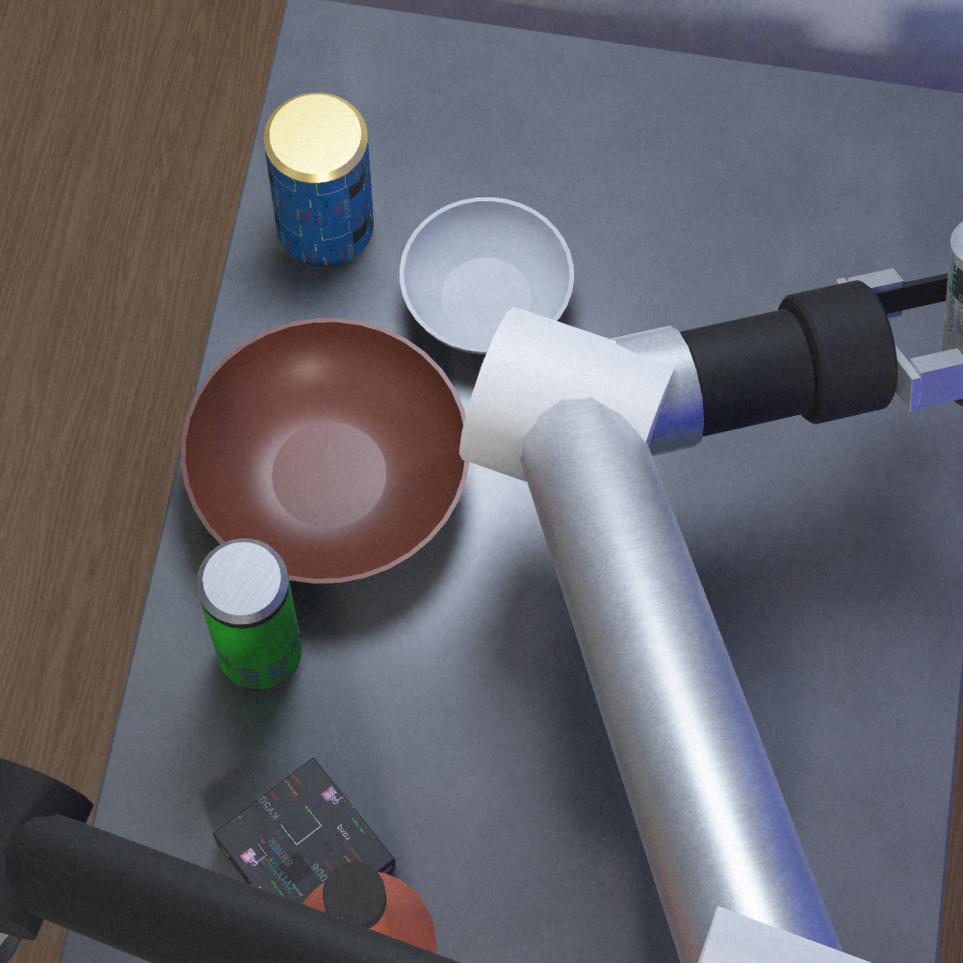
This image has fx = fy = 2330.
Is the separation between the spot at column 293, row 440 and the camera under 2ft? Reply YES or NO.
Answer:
NO
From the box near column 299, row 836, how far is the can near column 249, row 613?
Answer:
Approx. 0.5ft
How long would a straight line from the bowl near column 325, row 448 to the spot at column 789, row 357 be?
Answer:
Approx. 1.1ft
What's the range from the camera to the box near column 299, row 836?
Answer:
Approx. 4.6ft
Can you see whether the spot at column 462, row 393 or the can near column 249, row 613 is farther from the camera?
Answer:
The spot at column 462, row 393
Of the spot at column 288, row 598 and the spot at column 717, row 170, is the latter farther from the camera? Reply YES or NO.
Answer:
YES
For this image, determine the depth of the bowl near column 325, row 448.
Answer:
Approx. 5.0ft
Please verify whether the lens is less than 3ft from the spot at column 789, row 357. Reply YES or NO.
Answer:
NO
